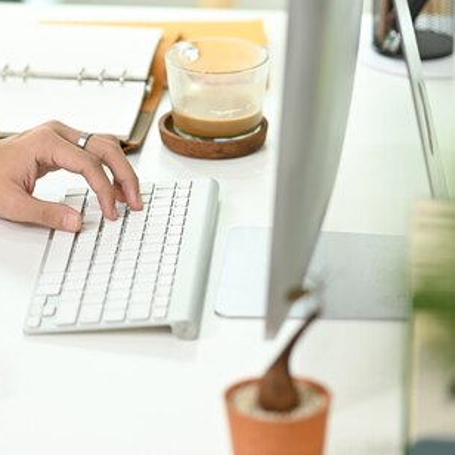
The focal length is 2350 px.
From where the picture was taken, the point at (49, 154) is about 1.91m away.
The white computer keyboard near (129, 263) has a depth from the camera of 1.79m.
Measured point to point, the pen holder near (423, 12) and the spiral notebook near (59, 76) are 0.34m apart.
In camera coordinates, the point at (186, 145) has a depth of 2.00m.
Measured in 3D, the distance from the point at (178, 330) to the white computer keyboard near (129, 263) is 0.09m.
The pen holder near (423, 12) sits 2.14m from the camera.
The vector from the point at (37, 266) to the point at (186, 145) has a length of 0.24m.
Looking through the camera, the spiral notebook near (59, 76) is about 2.15m away.
